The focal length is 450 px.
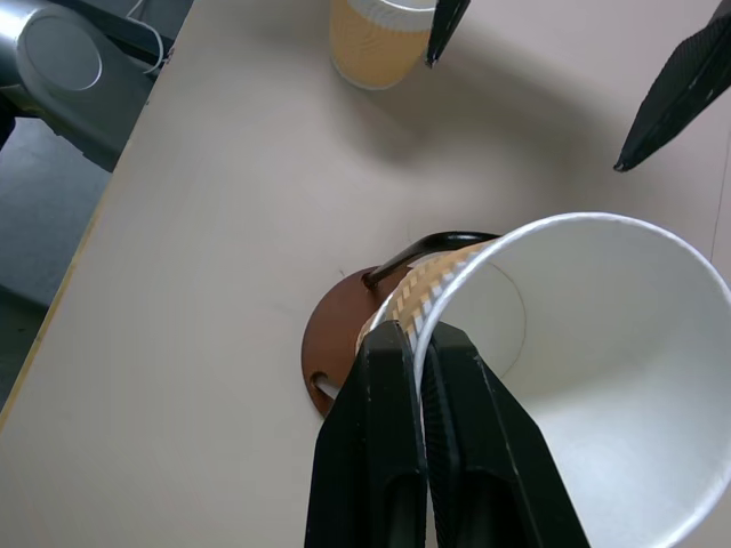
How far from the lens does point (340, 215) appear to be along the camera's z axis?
0.286 m

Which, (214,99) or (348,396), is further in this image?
(214,99)

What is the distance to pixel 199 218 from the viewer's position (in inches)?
10.50

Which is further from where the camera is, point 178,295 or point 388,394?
point 178,295

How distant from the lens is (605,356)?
12.0 centimetres

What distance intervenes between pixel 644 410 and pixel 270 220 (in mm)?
219

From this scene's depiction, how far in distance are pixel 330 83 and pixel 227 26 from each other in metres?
0.075

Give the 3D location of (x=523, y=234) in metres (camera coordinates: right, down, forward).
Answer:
(0.031, -0.007, 0.083)

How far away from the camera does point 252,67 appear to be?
28.8 centimetres

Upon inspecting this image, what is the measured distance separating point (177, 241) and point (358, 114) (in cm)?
14.2

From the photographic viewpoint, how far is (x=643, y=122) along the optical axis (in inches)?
5.84

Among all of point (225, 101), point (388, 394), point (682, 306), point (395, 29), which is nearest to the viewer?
point (388, 394)

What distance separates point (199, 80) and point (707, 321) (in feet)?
0.939

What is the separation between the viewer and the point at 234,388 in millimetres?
255

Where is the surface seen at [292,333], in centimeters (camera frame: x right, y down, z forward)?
(-3.9, 3.7, 26.8)

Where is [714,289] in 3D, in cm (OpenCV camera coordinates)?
(6.8, 0.4, 8.4)

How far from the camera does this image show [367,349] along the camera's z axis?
0.077 meters

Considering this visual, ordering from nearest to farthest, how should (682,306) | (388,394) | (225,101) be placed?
1. (388,394)
2. (682,306)
3. (225,101)

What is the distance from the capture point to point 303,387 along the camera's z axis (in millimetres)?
264

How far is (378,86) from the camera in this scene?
0.297 m

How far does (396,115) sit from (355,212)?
7.6 cm

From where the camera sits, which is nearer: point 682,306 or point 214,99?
point 682,306

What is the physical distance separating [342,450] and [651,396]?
8.4 cm
